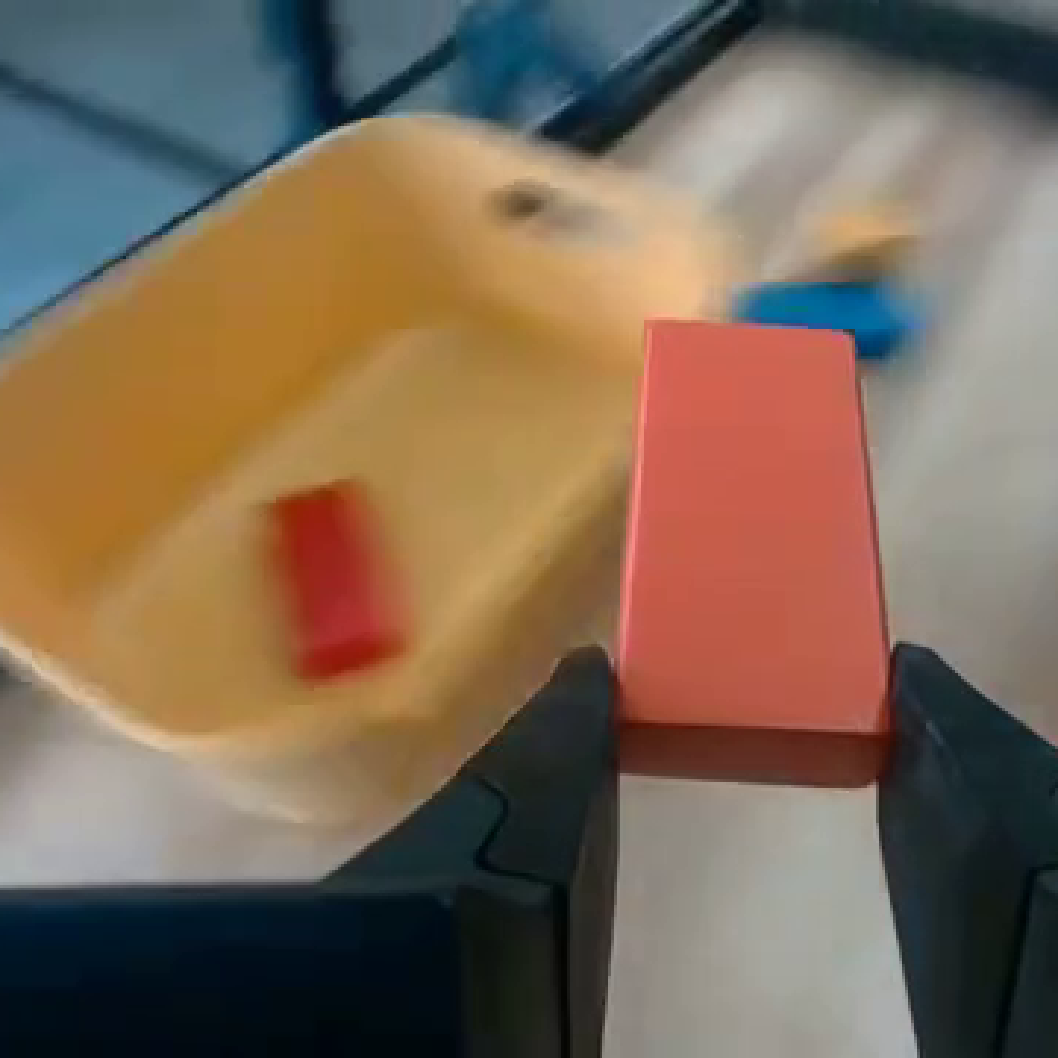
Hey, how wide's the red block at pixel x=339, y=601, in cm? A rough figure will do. Best guess: 3 cm.
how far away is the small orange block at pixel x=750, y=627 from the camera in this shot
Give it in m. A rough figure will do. 0.11 m or so.
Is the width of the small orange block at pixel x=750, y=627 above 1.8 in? No
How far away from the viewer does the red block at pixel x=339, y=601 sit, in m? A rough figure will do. Roughly 0.27 m from the viewpoint.
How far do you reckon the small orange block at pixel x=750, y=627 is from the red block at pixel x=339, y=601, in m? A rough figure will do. They're about 0.19 m apart.
